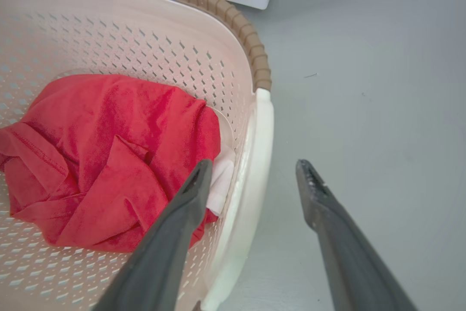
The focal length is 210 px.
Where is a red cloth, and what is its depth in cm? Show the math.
Position in the image: (105, 130)
Edges: (36, 223), (158, 84)
Size in the image = √((158 − 36)² + (223 − 84)²) = 185 px
Physical size ≈ 17.7 cm
Distance = focal length × physical size ÷ size in the image = 210 × 17.7 ÷ 185 = 20.1 cm
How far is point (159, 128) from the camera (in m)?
0.231
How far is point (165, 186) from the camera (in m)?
0.206
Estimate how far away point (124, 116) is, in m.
0.220
